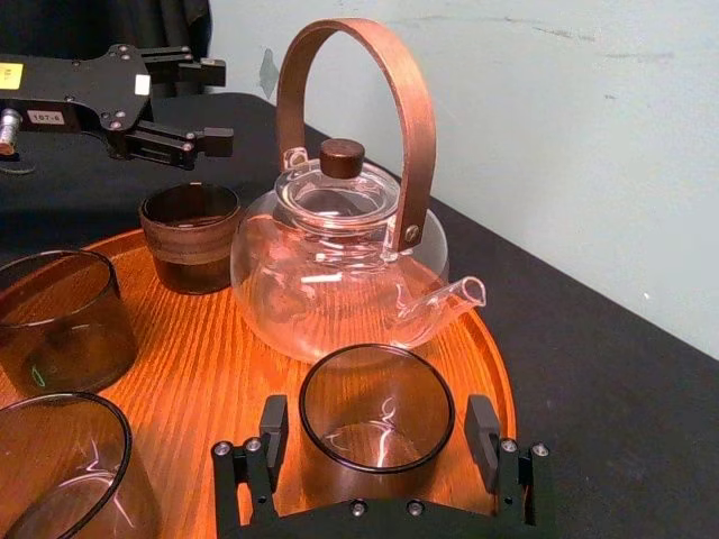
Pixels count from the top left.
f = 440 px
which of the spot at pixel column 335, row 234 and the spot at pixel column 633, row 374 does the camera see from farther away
That's the spot at pixel column 633, row 374.

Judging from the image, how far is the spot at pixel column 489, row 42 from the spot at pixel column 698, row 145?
Around 7.6 in.

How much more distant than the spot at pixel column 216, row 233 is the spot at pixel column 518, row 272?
Estimated 3.2 in.

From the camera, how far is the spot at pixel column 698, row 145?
Around 11.4 in.

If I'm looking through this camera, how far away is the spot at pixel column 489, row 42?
Looks like 15.4 in.

